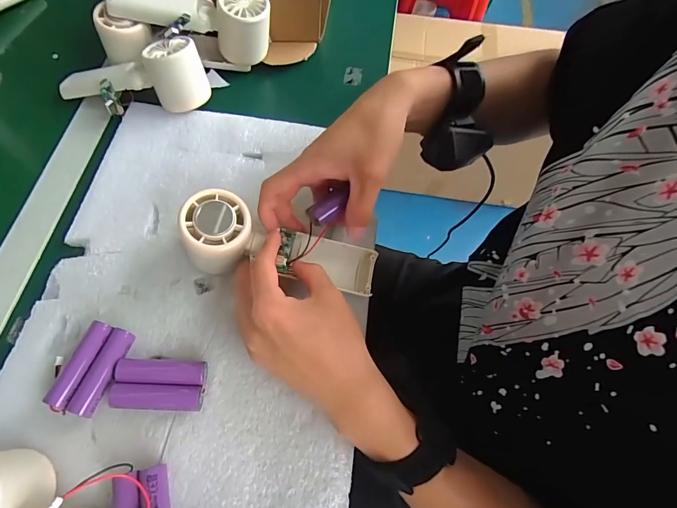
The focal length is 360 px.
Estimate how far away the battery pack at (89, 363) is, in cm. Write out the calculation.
Edge pixels: (115, 327), (63, 412)
Physical span ≈ 7.7 cm
Span in the image = √((115 − 63)² + (412 − 327)²) = 100 px
Distance = focal length × physical span ÷ span in the image = 360 × 7.7 ÷ 100 = 27.7 cm
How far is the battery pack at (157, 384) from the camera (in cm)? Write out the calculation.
Edge pixels: (111, 385), (203, 389)
Physical span ≈ 7.1 cm
Span in the image = √((203 − 111)² + (389 − 385)²) = 92 px
Distance = focal length × physical span ÷ span in the image = 360 × 7.1 ÷ 92 = 27.8 cm
